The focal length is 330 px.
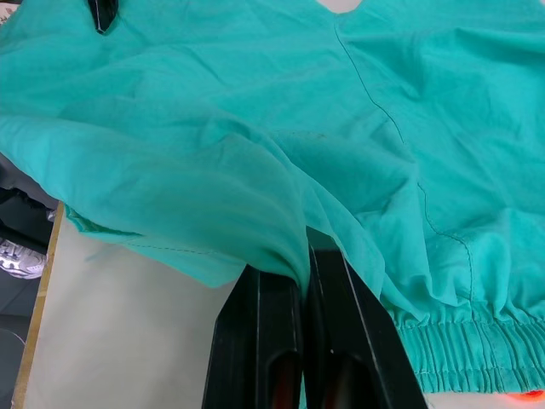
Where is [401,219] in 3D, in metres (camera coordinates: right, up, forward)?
(0.053, -0.007, 0.141)

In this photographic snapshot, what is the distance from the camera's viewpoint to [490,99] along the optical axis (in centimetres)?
21.4

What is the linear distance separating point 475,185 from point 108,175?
0.595ft

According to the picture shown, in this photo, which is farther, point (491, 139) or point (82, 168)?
point (491, 139)

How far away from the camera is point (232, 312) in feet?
0.202

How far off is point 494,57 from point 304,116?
5.80 inches

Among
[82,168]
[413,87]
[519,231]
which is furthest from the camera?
[413,87]

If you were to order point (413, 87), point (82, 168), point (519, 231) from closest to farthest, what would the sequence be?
point (82, 168), point (519, 231), point (413, 87)

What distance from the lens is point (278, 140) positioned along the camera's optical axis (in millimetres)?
181

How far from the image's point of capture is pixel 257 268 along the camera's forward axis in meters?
0.067

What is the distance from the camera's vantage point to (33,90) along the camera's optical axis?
186mm

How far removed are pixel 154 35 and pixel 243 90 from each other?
78 mm

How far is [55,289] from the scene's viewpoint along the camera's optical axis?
6.56 inches

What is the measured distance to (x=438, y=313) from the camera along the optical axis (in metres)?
0.128

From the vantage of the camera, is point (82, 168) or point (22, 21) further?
point (22, 21)

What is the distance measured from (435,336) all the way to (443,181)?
0.089m

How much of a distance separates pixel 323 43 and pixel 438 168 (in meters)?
0.122

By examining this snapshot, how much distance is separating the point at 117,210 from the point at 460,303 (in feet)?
0.428

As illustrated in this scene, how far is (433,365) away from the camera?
121mm

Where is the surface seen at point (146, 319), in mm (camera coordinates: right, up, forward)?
(-59, -54, 154)

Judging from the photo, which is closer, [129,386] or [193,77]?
[129,386]

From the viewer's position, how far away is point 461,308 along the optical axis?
13.0 centimetres

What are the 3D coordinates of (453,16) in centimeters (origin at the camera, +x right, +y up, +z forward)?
(14.4, 14.9, 26.8)
